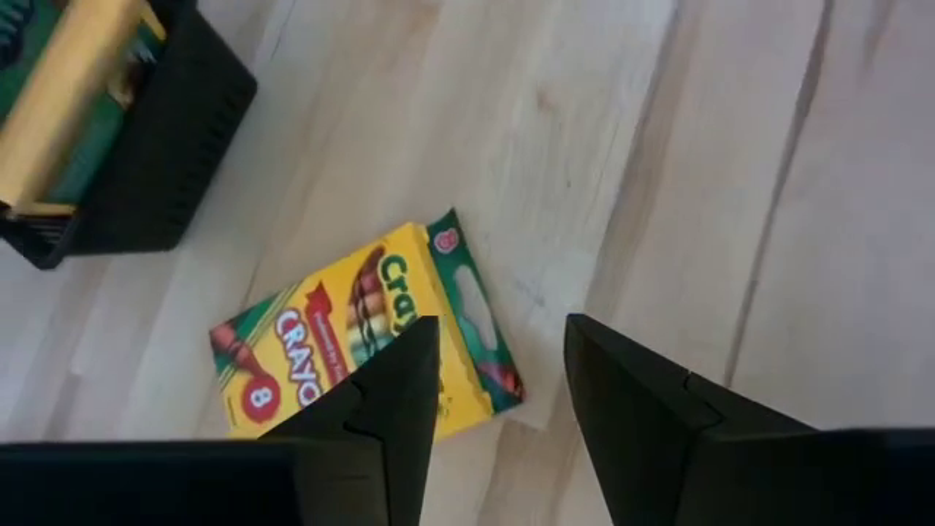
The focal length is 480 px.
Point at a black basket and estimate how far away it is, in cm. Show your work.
Pixel: (143, 195)
Edge pixels: (74, 253), (221, 39)
Apparent size = sqrt((221 - 74)^2 + (253 - 39)^2) = 260 px
True size ≈ 9.6 cm
Distance from the camera = focal length * true size / apparent size = 480 * 9.6 / 260 = 17.7 cm
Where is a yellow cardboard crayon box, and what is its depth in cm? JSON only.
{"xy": [297, 342], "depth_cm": 17.4}
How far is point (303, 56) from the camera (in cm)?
21.4
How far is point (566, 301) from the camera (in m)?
0.155
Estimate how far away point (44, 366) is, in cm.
23.4
